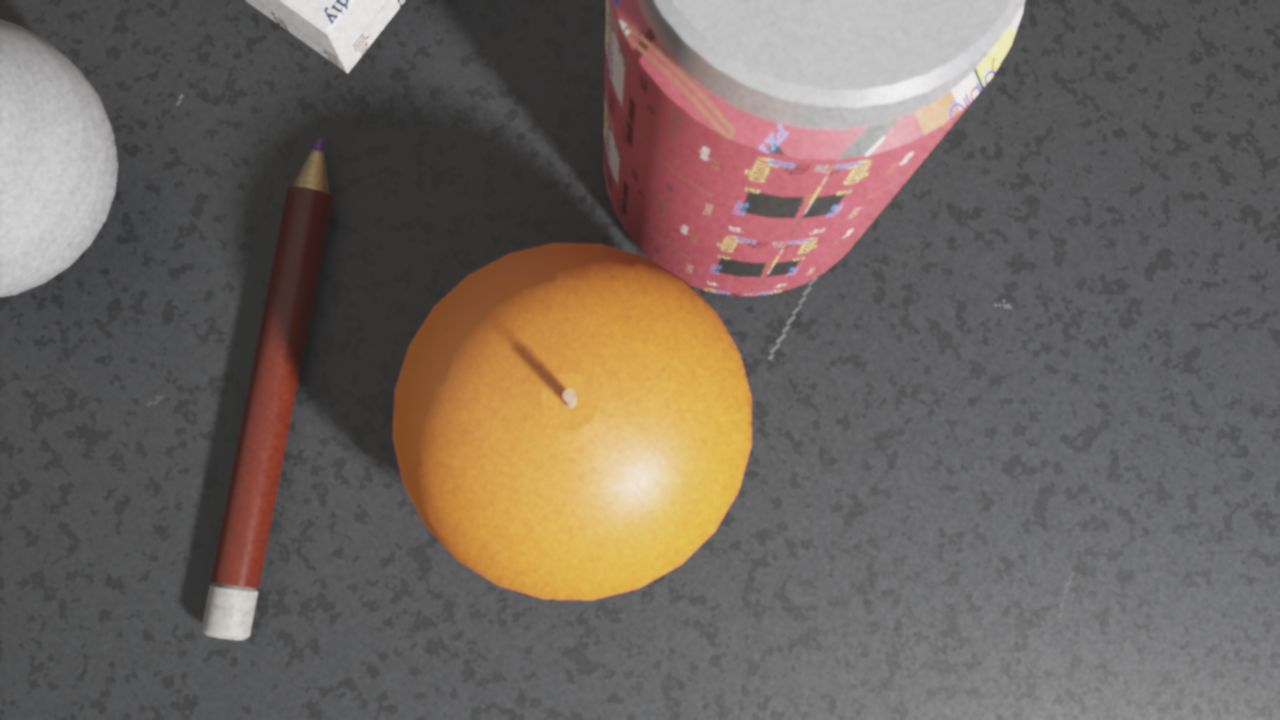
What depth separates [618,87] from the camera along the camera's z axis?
0.255 m

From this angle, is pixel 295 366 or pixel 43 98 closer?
pixel 43 98

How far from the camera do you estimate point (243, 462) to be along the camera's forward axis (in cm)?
32.6

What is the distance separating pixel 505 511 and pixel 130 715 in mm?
126

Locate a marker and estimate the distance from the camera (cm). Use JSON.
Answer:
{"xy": [269, 403], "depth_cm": 32.8}

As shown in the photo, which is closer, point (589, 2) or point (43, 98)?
point (43, 98)

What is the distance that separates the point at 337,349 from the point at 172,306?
44mm

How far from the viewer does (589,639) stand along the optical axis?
1.094ft

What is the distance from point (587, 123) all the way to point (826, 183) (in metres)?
0.128

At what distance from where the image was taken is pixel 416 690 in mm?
330

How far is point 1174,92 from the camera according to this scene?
0.359 meters

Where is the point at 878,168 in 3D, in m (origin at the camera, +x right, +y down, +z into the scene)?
(0.042, -0.034, 0.236)

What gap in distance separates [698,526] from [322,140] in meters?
0.144

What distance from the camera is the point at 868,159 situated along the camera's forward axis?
226 millimetres

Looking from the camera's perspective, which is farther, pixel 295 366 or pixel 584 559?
pixel 295 366

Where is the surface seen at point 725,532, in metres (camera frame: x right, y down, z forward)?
(0.022, 0.044, 0.338)

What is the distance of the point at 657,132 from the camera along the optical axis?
0.246 m

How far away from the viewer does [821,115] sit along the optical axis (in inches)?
8.27
